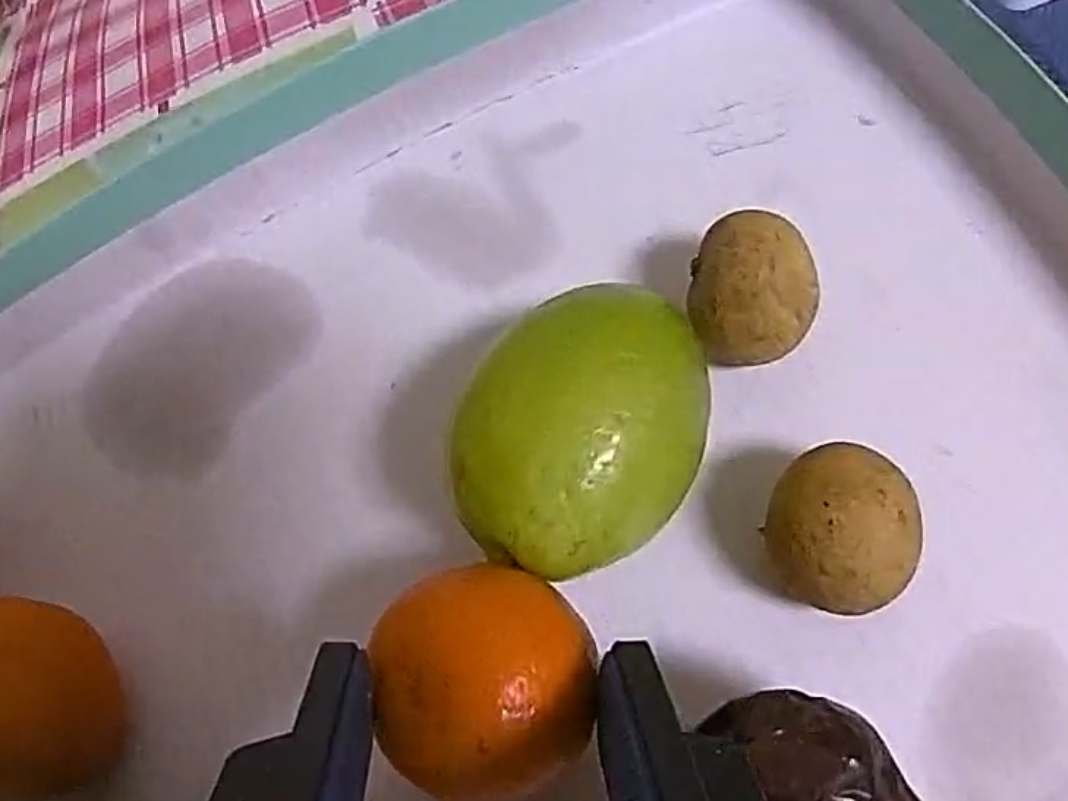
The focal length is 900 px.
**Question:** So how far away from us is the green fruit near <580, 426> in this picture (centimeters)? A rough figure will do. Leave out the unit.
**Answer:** 13

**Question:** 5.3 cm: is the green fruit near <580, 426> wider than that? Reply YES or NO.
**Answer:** NO.

